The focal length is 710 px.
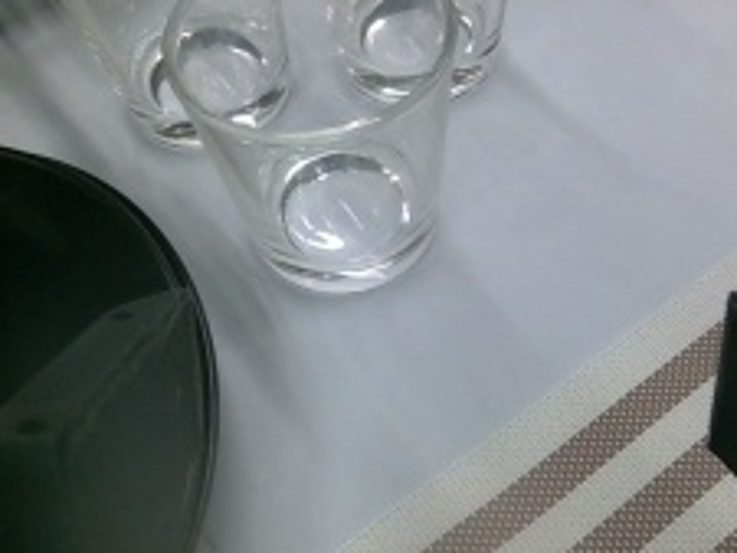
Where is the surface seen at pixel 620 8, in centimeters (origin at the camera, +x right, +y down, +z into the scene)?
(10.5, -11.1, 29.1)

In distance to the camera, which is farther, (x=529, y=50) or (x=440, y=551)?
(x=529, y=50)

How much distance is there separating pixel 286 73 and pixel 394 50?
5.5 cm

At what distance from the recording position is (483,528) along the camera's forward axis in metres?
0.193

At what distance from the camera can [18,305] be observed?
0.714 ft

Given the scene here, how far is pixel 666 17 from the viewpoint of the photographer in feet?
0.939

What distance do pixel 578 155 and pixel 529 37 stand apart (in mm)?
63

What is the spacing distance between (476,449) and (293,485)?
0.054 meters

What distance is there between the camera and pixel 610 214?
0.787 ft

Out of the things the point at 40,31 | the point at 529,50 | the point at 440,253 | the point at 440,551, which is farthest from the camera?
the point at 40,31

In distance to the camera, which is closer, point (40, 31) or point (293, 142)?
point (293, 142)

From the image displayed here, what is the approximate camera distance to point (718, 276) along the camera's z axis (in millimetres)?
224

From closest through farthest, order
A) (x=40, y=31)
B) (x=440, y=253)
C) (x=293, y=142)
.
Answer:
(x=293, y=142) < (x=440, y=253) < (x=40, y=31)

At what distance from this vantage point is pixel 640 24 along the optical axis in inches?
11.23

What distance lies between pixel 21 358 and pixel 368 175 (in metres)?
0.116

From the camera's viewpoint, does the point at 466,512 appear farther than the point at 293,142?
Yes

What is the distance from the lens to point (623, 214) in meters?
0.239

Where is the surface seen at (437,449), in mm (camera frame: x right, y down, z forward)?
(20, 50, 205)

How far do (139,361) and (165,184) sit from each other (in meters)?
0.194

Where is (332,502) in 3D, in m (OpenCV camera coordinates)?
(-0.010, 0.064, 0.200)

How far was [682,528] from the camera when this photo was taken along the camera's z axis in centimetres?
18.8

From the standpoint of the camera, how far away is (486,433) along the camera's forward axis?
20.6 cm

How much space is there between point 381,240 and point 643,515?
0.107 m
